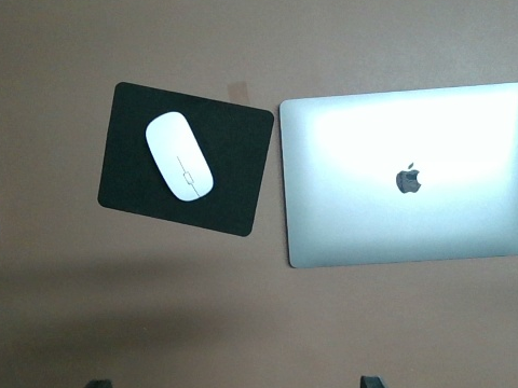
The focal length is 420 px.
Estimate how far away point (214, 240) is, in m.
0.546
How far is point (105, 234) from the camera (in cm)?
55.3
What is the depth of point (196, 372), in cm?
57.0
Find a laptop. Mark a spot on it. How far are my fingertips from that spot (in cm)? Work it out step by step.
Where the fingertips would meet: at (239, 387), depth ≈ 16.4 cm
Laptop: at (409, 176), depth ≈ 51.7 cm
Forward = object depth - fingertip depth = 51.7 - 16.4 = 35.3 cm
Right of the fingertips ≈ 18.9 cm
Down from the fingertips ≈ -12.9 cm
Total distance = √(forward² + right² + down²) = √(35.3² + 18.9² + (-12.9)²) = 42.1 cm
